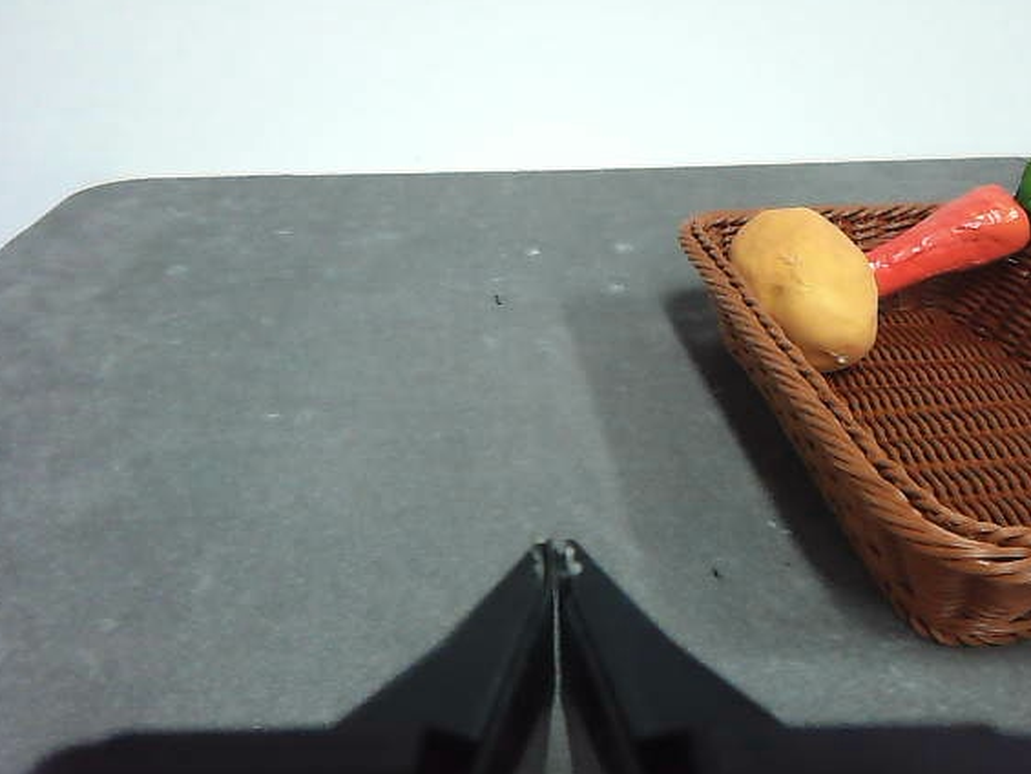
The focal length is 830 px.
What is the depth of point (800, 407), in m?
0.295
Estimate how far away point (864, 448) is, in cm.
26.6
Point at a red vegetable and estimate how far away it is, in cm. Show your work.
Pixel: (982, 227)
Opposite edges: (938, 210), (959, 268)
Apparent span = √((959 − 938)² + (268 − 210)²) = 62 px
Real span ≈ 3.3 cm
Distance = focal length × real span / apparent span = 830 × 3.3 / 62 = 44.2 cm
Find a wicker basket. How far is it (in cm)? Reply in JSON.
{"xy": [966, 449], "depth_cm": 35.7}
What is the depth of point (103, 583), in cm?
29.7
